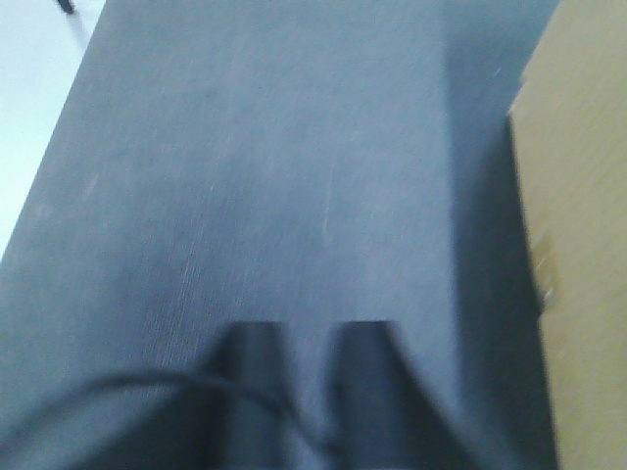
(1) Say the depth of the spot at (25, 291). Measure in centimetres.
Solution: about 36.1 cm
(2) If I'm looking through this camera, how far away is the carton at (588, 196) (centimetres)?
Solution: about 27.1 cm
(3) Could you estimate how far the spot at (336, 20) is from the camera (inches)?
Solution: about 18.4 in
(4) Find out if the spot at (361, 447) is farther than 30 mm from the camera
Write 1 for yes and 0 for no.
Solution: 1
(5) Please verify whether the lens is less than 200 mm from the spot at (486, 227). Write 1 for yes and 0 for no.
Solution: 0
